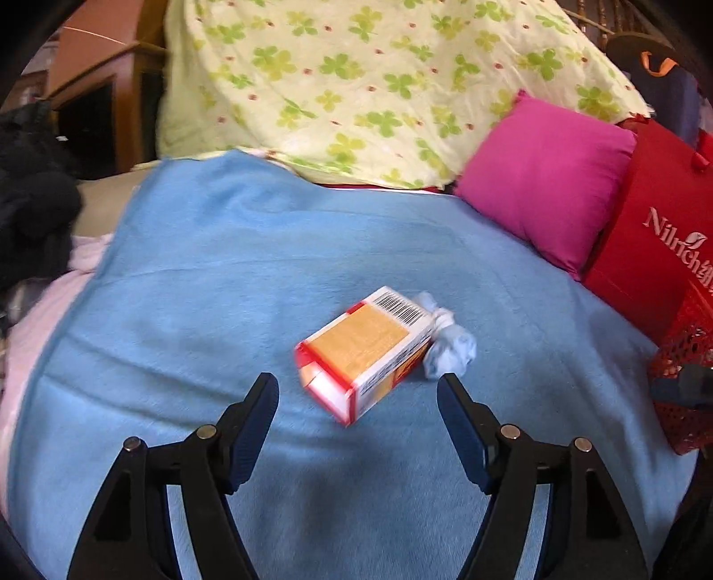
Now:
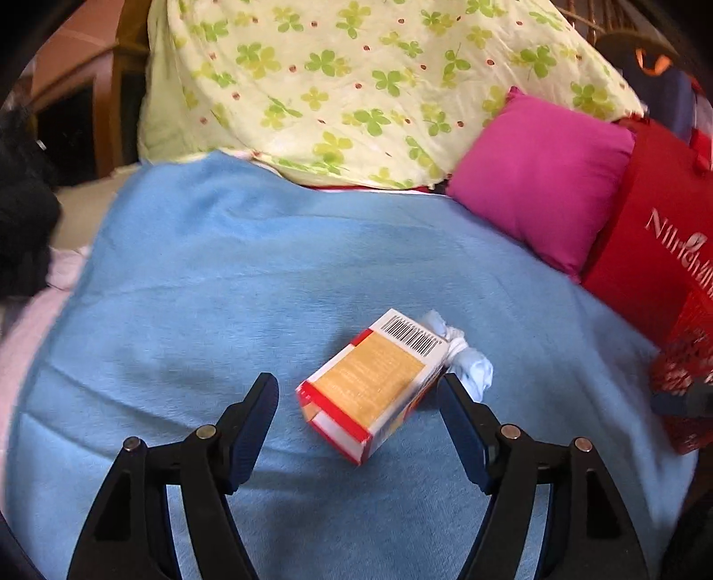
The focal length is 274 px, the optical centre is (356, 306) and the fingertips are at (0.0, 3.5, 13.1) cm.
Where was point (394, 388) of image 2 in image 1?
[380, 349]
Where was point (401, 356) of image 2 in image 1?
[389, 324]
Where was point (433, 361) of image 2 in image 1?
[417, 329]
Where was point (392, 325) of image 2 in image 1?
[383, 299]
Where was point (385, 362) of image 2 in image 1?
[374, 328]
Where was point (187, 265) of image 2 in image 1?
[205, 251]
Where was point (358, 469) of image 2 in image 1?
[347, 429]
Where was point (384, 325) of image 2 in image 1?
[376, 299]
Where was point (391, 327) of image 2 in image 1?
[382, 301]
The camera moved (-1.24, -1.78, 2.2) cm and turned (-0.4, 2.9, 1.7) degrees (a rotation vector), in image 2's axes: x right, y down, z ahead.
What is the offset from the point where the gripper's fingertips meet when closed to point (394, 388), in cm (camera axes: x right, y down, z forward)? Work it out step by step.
In image 1: (380, 349)
Lens distortion: small
With the camera's turn undone = (380, 349) rotated by (0.4, -2.9, -1.7) degrees = (367, 346)
Shift in y = 346 - 388 = -42 px
Pixels from centre = 346 - 306 = 40 px
Depth = (focal length * move down - pixels from centre * move ahead) / shift = (274 * (-1.78) - 40 * 2.2) / (-42) = (-487.72 - 88) / (-42) = -575.72 / (-42) = 13.7 cm
Right of the camera = (x - centre x) * depth / focal length = (394 - 356) * 13.7 / 274 = 1.9 cm
Down from the camera = (y - centre y) * depth / focal length = (388 - 306) * 13.7 / 274 = 4.1 cm
From the fingertips = (right, down, depth) - fingertips = (1.9, 4.1, 13.7) - (0.0, 3.5, 13.1) = (1.9, 0.6, 0.6) cm
If I closed now, would that point be between the fingertips? maybe
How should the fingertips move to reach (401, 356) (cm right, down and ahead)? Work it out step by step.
In image 1: (389, 324)
Lens distortion: small
With the camera's turn undone = (389, 324) rotated by (0.4, -2.9, -1.7) degrees = (375, 321)
Shift in y = 321 - 356 = -35 px
Pixels from centre = 321 - 306 = 15 px
Depth = (focal length * move down - pixels from centre * move ahead) / shift = (274 * (-1.78) - 15 * 2.2) / (-35) = (-487.72 - 33) / (-35) = -520.72 / (-35) = 14.9 cm
Right of the camera = (x - centre x) * depth / focal length = (401 - 356) * 14.9 / 274 = 2.4 cm
Down from the camera = (y - centre y) * depth / focal length = (356 - 306) * 14.9 / 274 = 2.7 cm
From the fingertips = (right, down, depth) - fingertips = (2.4, 2.7, 14.9) - (0.0, 3.5, 13.1) = (2.4, -0.8, 1.8) cm
If I closed now, would that point be between the fingertips? no
